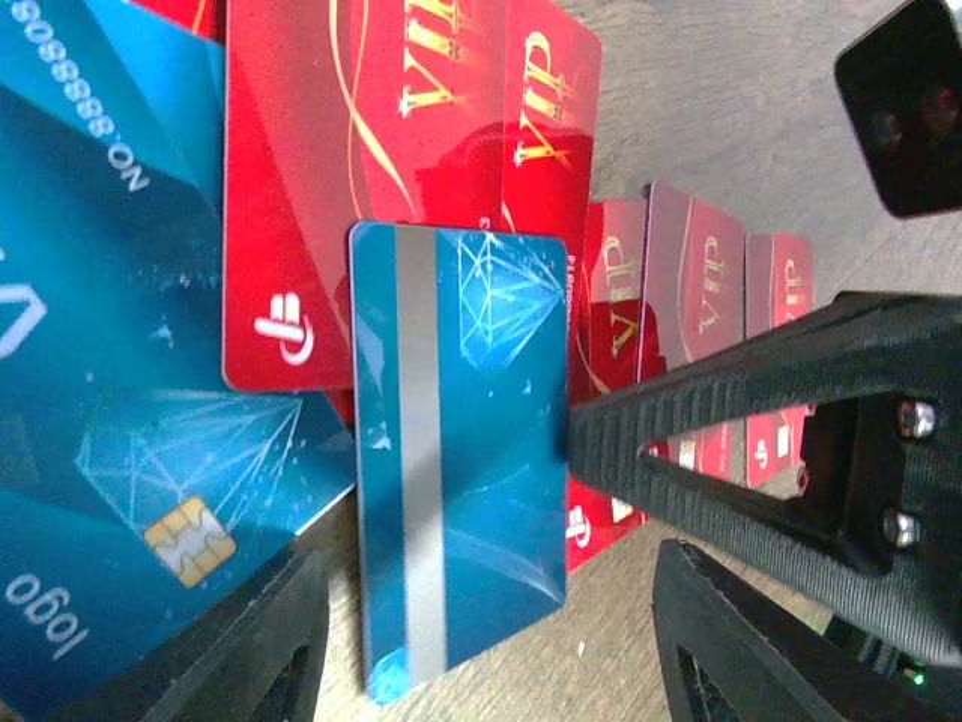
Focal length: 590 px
pre-approach gripper alignment for the blue card near (459, 309) = Left: 0.6cm, up: 3.4cm
the blue card near (459, 309) observed depth = 11.2cm
